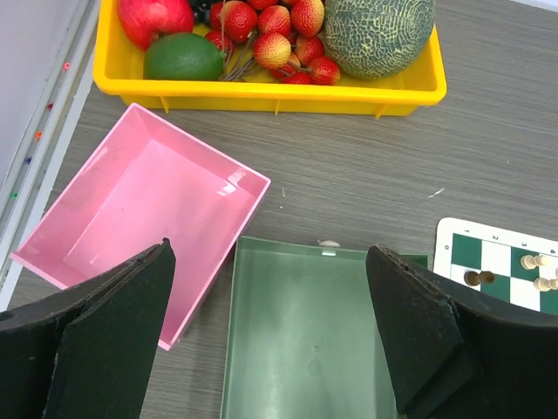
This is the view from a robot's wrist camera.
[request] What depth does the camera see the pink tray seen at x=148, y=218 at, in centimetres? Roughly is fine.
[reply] 37 cm
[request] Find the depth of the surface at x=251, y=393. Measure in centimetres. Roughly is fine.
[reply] 33 cm
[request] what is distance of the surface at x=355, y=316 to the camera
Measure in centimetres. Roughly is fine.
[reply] 36 cm
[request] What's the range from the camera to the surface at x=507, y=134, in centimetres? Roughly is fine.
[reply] 45 cm
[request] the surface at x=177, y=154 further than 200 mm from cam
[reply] yes
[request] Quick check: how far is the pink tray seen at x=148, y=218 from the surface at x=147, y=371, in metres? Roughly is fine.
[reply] 0.27 m
